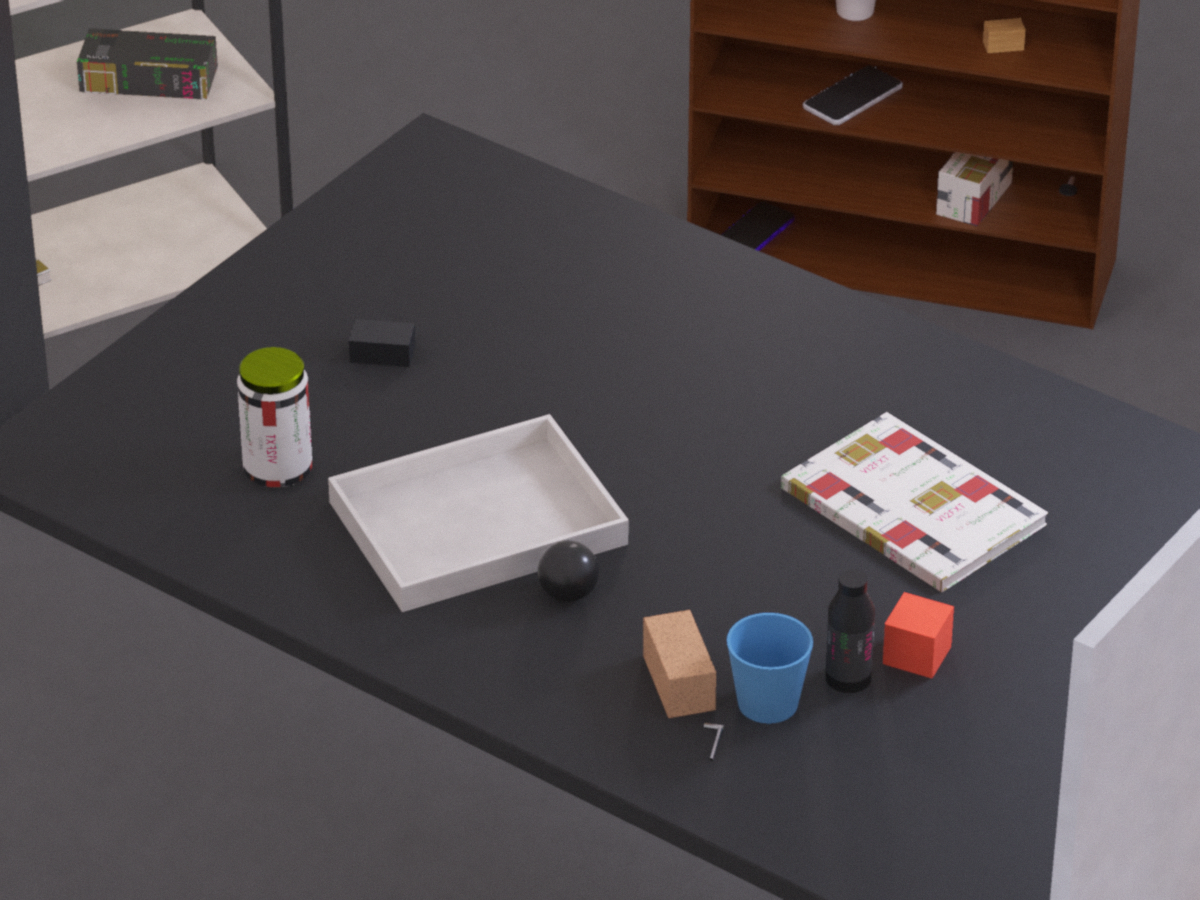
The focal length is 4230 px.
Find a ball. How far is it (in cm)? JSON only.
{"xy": [568, 571], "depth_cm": 455.6}
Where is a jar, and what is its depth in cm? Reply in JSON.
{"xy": [274, 417], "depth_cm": 468.6}
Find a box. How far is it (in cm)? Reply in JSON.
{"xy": [679, 664], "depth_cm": 443.7}
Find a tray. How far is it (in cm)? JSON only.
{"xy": [475, 511], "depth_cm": 471.7}
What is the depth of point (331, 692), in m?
5.816
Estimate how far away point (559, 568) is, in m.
4.558
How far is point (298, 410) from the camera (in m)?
4.696
